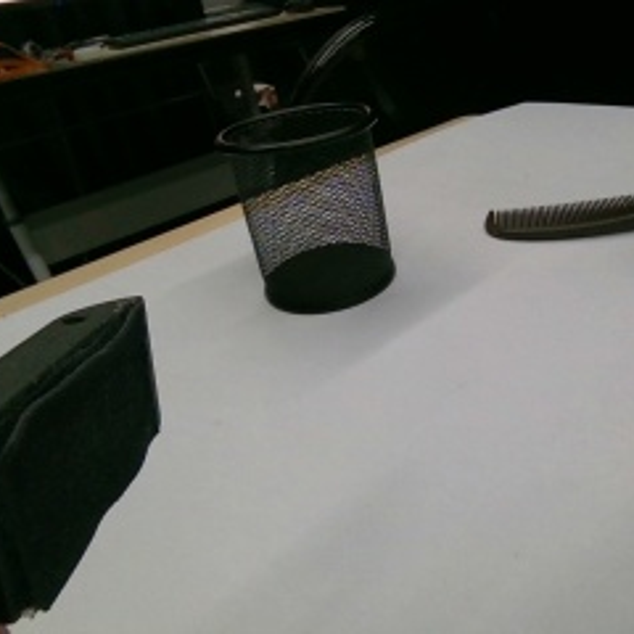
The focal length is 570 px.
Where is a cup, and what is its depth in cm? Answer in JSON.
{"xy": [297, 151], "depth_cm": 28.6}
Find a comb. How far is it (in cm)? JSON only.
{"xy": [616, 215], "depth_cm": 36.8}
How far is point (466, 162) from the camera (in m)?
0.55
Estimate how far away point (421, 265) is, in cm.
36.5
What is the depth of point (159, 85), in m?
1.61
